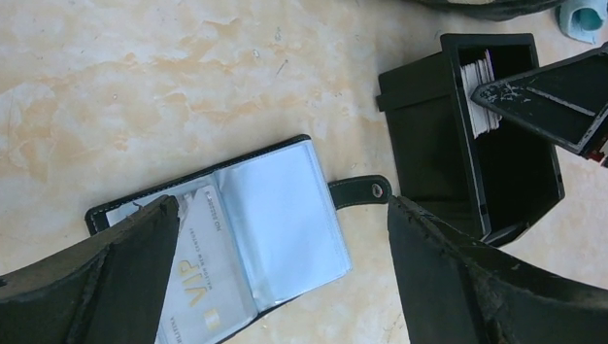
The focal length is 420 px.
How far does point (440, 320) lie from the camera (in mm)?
104

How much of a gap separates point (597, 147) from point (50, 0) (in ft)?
1.104

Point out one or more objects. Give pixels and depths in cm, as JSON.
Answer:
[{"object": "pale VIP card", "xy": [198, 273], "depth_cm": 24.3}, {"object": "card holder", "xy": [290, 229], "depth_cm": 27.8}]

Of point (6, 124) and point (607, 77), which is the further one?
point (607, 77)

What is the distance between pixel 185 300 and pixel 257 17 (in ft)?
0.639

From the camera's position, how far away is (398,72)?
331 millimetres

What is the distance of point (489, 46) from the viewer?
31.7cm

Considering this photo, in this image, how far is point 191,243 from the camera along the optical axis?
24.2 cm

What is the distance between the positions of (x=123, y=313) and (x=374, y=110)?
0.940ft

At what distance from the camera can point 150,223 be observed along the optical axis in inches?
4.58

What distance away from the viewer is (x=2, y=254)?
20.1 cm

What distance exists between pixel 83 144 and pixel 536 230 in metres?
0.468

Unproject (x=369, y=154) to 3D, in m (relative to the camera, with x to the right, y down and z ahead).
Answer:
(0.053, -0.014, 0.346)

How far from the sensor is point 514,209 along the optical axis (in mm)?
377

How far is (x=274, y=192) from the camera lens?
274 mm

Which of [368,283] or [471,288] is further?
[368,283]

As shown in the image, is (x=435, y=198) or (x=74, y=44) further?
(x=435, y=198)

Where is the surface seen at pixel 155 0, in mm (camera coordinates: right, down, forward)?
(-93, -107, 252)
